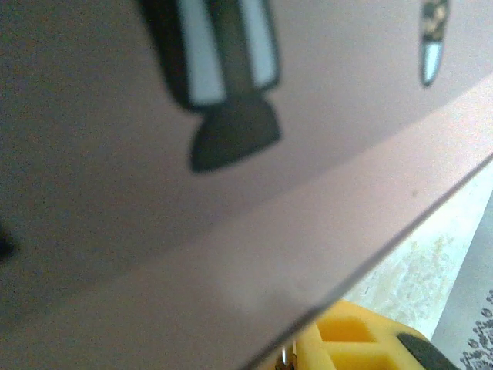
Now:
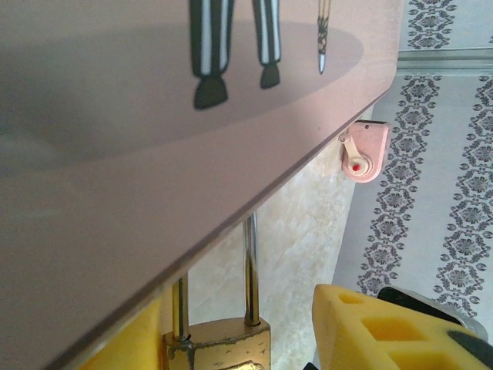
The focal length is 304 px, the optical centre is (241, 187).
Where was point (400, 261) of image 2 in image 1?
out of view
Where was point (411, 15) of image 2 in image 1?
out of view
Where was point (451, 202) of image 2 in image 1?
out of view
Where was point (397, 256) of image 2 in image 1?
out of view
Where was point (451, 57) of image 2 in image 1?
out of view
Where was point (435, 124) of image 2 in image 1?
out of view
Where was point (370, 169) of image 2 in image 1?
out of view
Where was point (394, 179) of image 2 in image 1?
out of view
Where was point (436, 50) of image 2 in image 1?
out of view
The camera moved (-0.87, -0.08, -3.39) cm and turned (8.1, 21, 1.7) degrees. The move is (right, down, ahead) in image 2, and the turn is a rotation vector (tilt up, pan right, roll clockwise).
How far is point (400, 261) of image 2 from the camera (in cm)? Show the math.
Match in image 1: out of view, so can't triangulate
Estimated depth ~ 59.8 cm
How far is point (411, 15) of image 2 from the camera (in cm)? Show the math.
Match in image 1: out of view, so can't triangulate
Estimated depth ~ 53.8 cm
